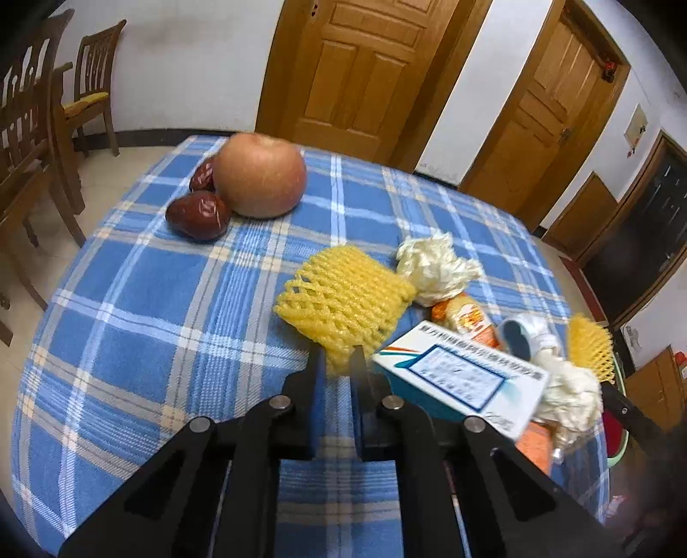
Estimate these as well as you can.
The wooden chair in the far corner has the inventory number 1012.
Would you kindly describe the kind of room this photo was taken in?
It is an indoor room with white walls, wooden doors and wooden chairs.
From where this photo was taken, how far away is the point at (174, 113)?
42.0 inches
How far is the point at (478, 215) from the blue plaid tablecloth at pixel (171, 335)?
14.7 inches
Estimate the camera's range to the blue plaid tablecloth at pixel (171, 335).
5.0 inches
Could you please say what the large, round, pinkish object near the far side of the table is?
It is a round fruit that looks like an apple.
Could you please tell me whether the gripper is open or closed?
Slightly open
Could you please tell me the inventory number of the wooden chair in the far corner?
The inventory number of that wooden chair is 1012.
